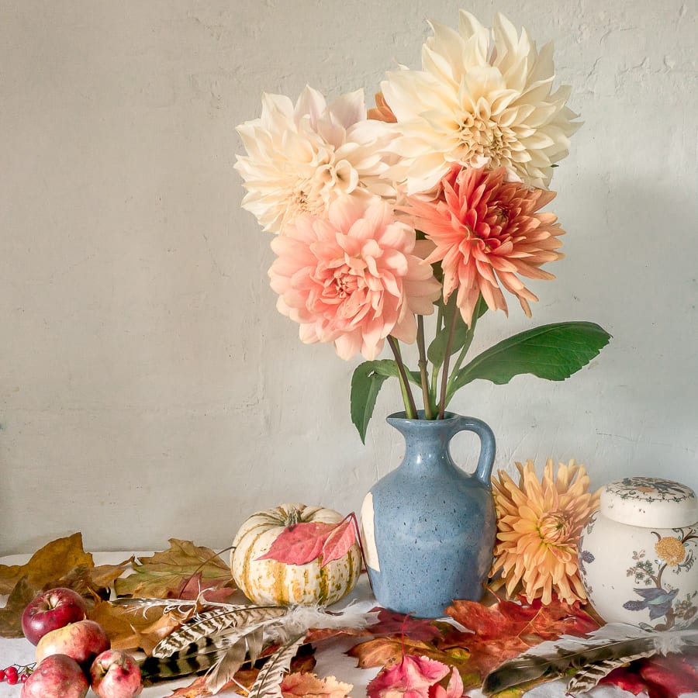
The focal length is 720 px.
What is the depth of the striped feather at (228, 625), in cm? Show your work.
Edge pixels: (151, 654), (286, 607)
Actual size ~ 15.7 cm
Size in the image = sqrt((286 - 151)**2 + (654 - 607)**2) = 143 px
Distance = focal length * actual size / size in the image = 720 * 15.7 / 143 = 79.0 cm
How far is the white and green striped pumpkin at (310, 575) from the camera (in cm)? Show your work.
Edge pixels: (229, 560), (362, 560)
Actual size ~ 16.4 cm
Size in the image = 362 - 229 = 133 px
Distance = focal length * actual size / size in the image = 720 * 16.4 / 133 = 88.8 cm
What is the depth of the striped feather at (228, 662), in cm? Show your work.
Edge pixels: (246, 642), (206, 691)
Actual size ~ 6.4 cm
Size in the image = sqrt((246 - 206)**2 + (691 - 642)**2) = 63 px
Distance = focal length * actual size / size in the image = 720 * 6.4 / 63 = 73.1 cm
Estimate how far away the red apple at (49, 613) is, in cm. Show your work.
Edge pixels: (22, 630), (82, 597)
Actual size ~ 7.8 cm
Size in the image = sqrt((82 - 22)**2 + (630 - 597)**2) = 68 px
Distance = focal length * actual size / size in the image = 720 * 7.8 / 68 = 82.6 cm
